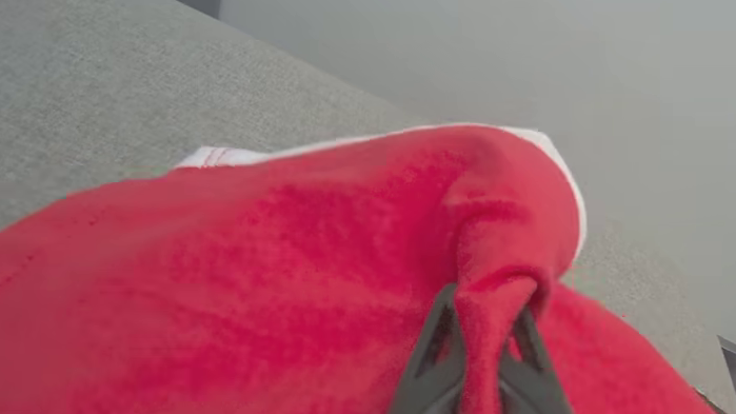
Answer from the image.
pixel column 475, row 84 distance from viewpoint = 562 mm
camera depth of pixel column 571, row 101 = 534 mm
pixel column 603, row 45-pixel column 123, row 61 closer to camera = pixel column 123, row 61
